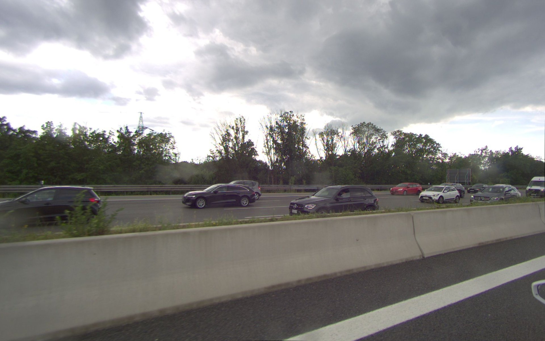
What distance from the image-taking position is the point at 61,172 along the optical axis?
47234mm

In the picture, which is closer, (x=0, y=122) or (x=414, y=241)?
(x=414, y=241)

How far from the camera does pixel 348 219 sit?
456 centimetres

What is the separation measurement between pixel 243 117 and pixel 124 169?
28833mm

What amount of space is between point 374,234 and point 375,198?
17.7ft

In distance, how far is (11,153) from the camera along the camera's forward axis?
43518 mm

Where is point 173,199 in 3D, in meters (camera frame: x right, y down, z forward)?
(-7.21, 1.87, 19.88)

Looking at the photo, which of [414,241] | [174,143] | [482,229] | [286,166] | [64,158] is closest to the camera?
[414,241]

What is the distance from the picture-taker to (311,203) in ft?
40.0

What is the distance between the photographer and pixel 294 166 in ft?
224

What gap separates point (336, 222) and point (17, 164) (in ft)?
184

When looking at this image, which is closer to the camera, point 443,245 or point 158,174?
point 443,245

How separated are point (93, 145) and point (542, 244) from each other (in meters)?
57.6

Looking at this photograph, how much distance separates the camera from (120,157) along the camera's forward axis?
2246 inches

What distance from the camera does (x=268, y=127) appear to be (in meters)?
61.3

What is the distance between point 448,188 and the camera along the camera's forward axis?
2460cm

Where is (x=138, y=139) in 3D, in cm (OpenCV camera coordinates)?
(-2775, -638, 5686)

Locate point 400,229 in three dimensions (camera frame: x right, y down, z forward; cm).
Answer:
(234, 102, 521)

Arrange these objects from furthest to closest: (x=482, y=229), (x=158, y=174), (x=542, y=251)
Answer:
(x=158, y=174)
(x=482, y=229)
(x=542, y=251)

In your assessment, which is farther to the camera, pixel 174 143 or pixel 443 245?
pixel 174 143

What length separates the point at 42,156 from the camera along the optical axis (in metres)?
46.4

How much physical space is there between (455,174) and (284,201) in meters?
53.7

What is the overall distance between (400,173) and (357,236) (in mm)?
80057
